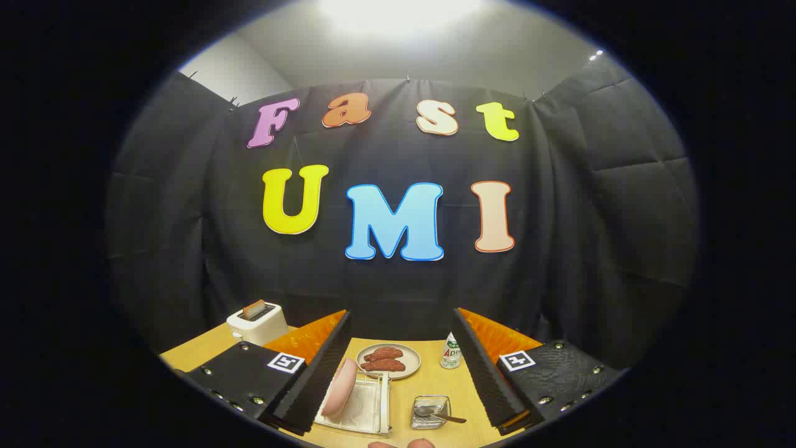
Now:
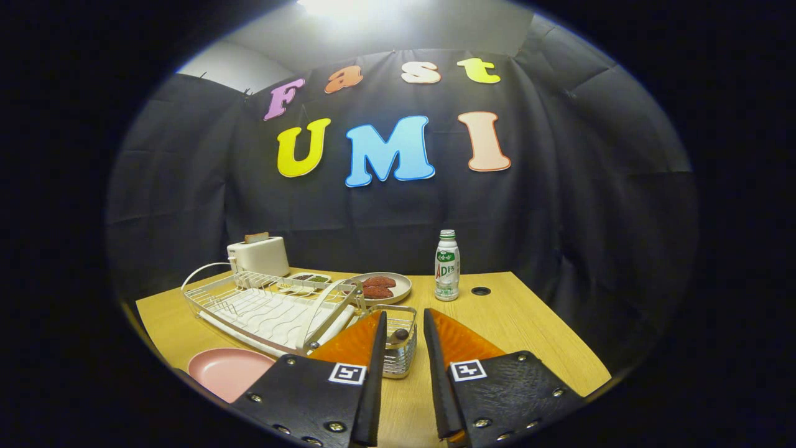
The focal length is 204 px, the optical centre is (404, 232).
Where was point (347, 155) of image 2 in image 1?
[348, 219]
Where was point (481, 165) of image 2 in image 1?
[487, 246]
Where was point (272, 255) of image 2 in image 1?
[275, 327]
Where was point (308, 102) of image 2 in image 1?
[302, 135]
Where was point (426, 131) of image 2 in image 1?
[438, 205]
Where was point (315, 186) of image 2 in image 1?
[309, 247]
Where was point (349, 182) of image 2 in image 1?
[350, 252]
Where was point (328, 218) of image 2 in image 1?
[326, 285]
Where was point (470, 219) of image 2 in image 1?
[469, 296]
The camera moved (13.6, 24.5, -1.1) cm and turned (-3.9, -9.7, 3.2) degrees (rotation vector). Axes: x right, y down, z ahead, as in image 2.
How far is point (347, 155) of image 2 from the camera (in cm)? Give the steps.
In image 1: (348, 219)
Lens distortion: too large to triangulate
Depth ~ 70.3 cm
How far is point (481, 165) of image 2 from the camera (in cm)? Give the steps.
In image 1: (487, 246)
Lens distortion: too large to triangulate
Depth ~ 63.1 cm
